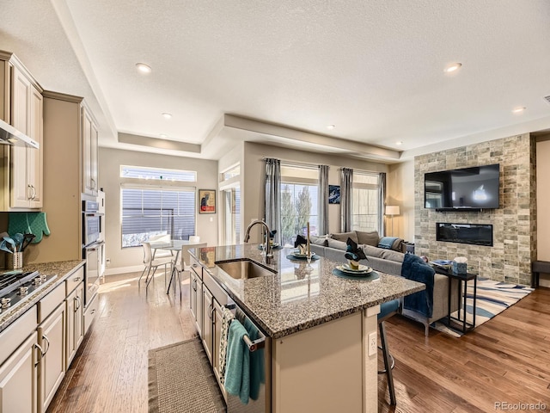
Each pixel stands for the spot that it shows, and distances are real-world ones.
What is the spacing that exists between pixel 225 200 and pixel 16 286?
16.1 ft

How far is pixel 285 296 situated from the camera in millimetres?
1347

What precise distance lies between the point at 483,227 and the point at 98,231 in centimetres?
711

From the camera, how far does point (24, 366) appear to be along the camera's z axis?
4.38 feet

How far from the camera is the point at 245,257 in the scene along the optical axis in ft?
7.91

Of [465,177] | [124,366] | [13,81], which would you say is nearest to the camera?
[13,81]

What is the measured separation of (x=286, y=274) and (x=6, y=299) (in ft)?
5.54

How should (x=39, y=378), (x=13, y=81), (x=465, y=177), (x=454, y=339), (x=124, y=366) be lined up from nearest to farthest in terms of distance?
(x=39, y=378)
(x=13, y=81)
(x=124, y=366)
(x=454, y=339)
(x=465, y=177)

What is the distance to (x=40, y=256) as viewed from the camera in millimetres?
2209

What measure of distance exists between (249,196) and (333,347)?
3.71 m

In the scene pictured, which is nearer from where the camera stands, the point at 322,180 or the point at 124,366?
the point at 124,366

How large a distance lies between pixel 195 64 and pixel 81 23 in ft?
3.18

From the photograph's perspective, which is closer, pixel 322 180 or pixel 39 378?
pixel 39 378

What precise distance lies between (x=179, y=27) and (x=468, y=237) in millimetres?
6520

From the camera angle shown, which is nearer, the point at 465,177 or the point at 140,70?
the point at 140,70

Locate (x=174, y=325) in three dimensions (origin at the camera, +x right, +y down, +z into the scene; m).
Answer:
(-1.29, 1.52, 2.97)

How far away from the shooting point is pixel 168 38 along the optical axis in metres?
2.18

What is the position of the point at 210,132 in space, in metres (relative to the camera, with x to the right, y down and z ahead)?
(-1.31, -1.49, 4.72)

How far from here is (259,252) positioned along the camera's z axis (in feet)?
8.77

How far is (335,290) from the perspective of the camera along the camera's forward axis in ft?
4.71

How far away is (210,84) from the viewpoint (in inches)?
118

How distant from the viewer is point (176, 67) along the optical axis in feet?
8.64

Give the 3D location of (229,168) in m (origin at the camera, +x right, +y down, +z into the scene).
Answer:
(-1.07, -0.91, 5.55)
